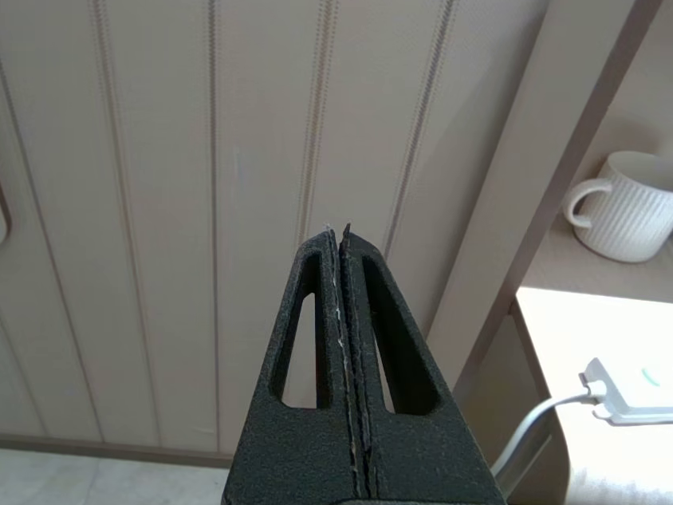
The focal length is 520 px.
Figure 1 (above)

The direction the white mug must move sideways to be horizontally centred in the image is left.
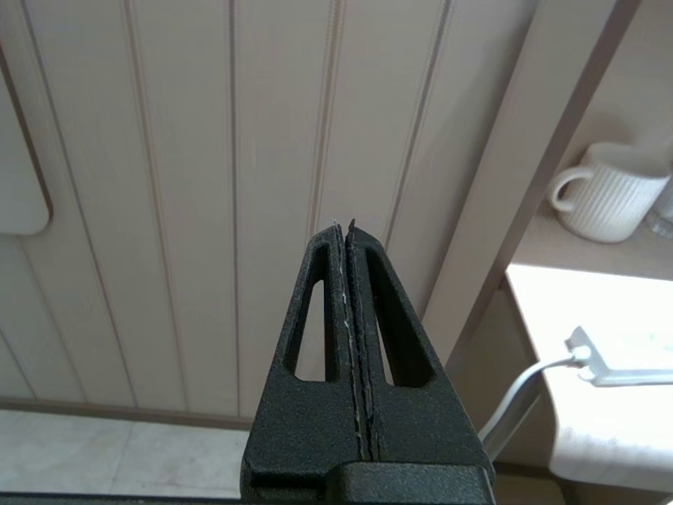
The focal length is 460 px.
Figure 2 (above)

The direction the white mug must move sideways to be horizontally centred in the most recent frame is left.
